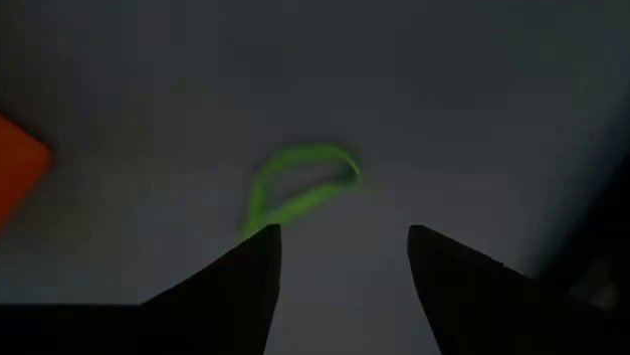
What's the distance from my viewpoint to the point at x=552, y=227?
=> 17.1 cm
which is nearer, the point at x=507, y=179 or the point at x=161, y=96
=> the point at x=161, y=96
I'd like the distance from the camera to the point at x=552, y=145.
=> 14.4 cm
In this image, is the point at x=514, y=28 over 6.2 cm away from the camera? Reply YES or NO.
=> YES
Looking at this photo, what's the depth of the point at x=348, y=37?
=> 11.9 cm
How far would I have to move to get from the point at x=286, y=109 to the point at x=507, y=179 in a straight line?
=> 11.1 cm
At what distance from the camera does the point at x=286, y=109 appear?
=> 13.6 cm
